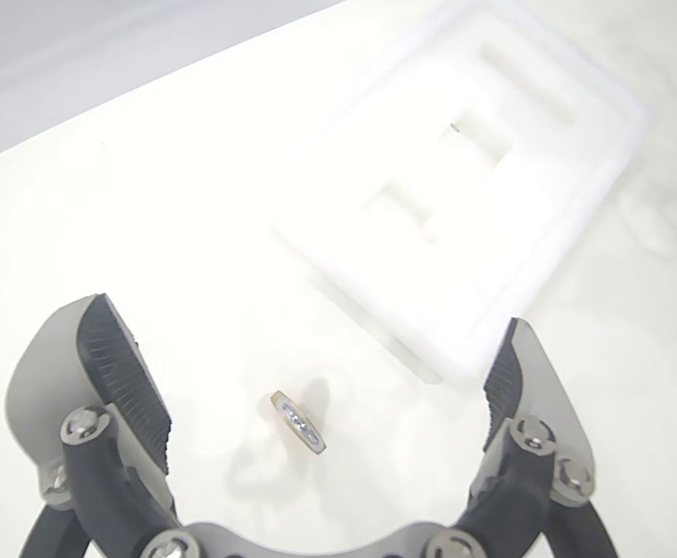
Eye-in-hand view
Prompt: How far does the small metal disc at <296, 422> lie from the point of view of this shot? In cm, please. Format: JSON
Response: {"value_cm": 21.9}

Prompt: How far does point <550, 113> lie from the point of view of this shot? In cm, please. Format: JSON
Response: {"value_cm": 32.9}

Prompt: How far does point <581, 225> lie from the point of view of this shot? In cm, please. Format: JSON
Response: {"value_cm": 28.3}

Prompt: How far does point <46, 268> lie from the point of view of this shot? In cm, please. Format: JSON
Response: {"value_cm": 25.4}

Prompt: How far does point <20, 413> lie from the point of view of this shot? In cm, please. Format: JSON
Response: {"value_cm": 7.2}

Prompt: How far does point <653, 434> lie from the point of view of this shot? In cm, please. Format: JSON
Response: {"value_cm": 29.3}

